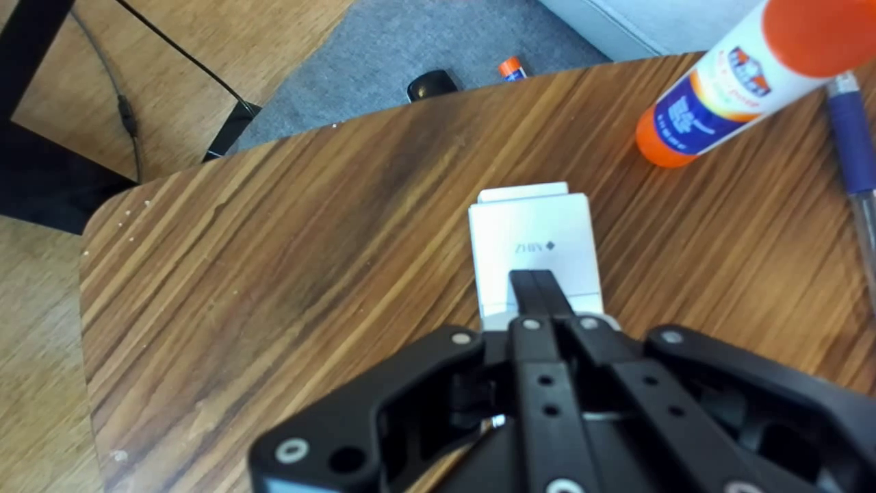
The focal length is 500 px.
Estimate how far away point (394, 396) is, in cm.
9.9
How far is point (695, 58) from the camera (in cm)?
20.7
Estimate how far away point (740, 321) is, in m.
0.19
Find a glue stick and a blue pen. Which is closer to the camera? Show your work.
Glue stick: at (801, 40), depth ≈ 11.7 cm
Blue pen: at (853, 139), depth ≈ 19.5 cm
Comparison: 11.7 < 19.5
Closer to the camera: glue stick
